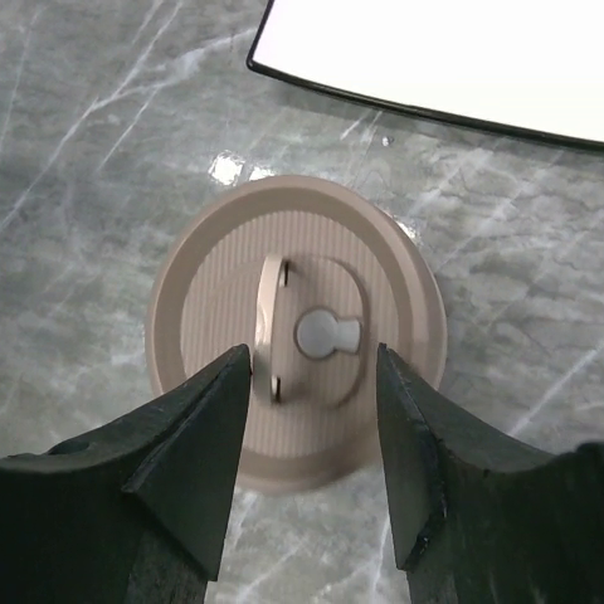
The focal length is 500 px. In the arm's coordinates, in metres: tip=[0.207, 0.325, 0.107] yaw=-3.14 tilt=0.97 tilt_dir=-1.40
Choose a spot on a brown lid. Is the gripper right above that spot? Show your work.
Brown lid: at (313, 315)
Going straight down, the gripper lands at: (329, 357)
Offset right in the picture ≈ -0.004 m
Offset up in the picture ≈ 0.014 m
Picture right, in the arm's axes = (cos(yaw), sin(yaw)) = (cos(-3.14), sin(-3.14)) = (-1.000, -0.002)
Picture up, in the arm's axes = (-sin(yaw), cos(yaw)) = (0.002, -1.000)
Move = offset right × picture right + offset up × picture up = -0.004 × (-1.000, -0.002) + 0.014 × (0.002, -1.000) = (0.004, -0.014) m
New position = tip + move = (0.207, 0.325) + (0.004, -0.014) = (0.211, 0.311) m
Length of the move = √(0.004² + (-0.014)²) = 0.015 m
Lined up (within 0.02 m)? 0.015 < 0.02, so yes
